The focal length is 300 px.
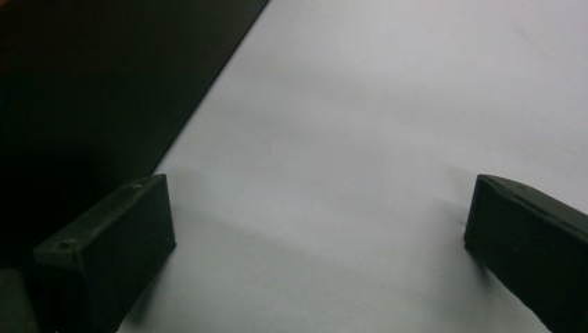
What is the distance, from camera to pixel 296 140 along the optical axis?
0.382 ft

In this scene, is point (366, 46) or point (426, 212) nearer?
point (426, 212)

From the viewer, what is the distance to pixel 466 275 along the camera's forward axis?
0.084m

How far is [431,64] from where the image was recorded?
0.133m

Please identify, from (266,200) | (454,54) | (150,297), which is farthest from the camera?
(454,54)

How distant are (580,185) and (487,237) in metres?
0.059

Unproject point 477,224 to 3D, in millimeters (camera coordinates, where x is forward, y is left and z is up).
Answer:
(83, -51, -16)

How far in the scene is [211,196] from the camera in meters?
0.107

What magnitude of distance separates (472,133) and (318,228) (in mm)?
71

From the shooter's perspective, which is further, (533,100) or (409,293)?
(533,100)

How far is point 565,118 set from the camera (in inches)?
4.70

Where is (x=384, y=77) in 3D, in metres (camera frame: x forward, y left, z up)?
(0.130, -0.039, 0.039)

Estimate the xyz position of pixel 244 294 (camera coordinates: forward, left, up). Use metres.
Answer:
(0.094, 0.015, -0.040)

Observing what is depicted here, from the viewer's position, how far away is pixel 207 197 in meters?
0.105

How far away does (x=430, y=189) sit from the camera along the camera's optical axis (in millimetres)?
107

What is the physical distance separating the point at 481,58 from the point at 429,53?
0.023 meters

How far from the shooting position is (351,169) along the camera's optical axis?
0.364ft

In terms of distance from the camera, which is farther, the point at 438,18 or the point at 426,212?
the point at 438,18

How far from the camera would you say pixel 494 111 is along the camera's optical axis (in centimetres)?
12.1

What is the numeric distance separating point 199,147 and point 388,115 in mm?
76

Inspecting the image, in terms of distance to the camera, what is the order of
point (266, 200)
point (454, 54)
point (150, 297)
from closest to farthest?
point (150, 297) → point (266, 200) → point (454, 54)

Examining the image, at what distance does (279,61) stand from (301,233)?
78 mm

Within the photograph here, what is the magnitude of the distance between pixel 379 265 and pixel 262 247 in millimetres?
38
